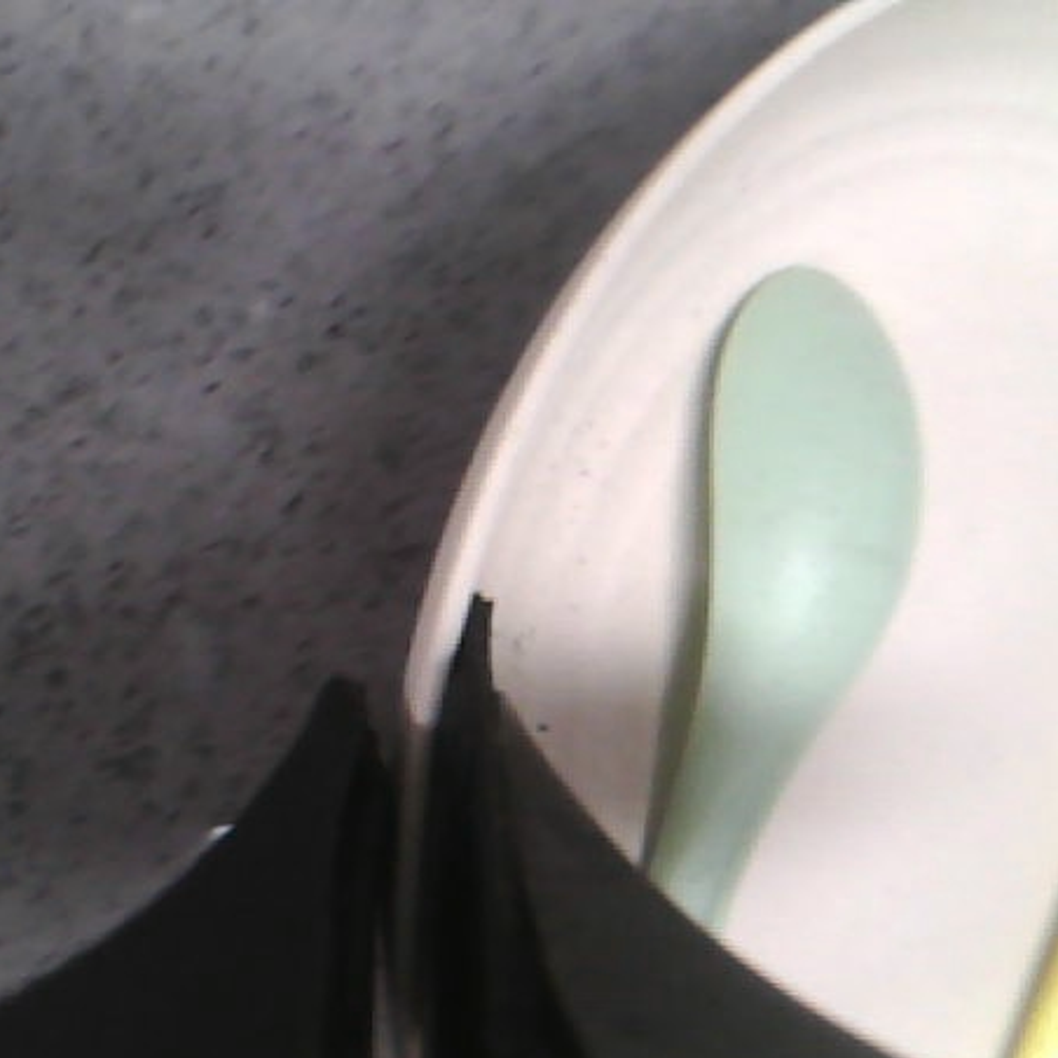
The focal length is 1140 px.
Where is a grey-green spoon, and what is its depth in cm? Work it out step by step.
Pixel: (815, 473)
Edges: (764, 819), (839, 281)
Span in pixels = √((839 - 764)² + (819 - 281)²) = 543 px
Real span ≈ 7.9 cm
Distance from the camera = focal length · real span / span in pixels = 1140 · 7.9 / 543 = 16.6 cm
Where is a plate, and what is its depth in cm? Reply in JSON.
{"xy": [963, 157], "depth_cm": 16.8}
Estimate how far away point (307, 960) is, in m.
0.067
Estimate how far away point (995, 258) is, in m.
0.179
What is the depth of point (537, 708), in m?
0.148
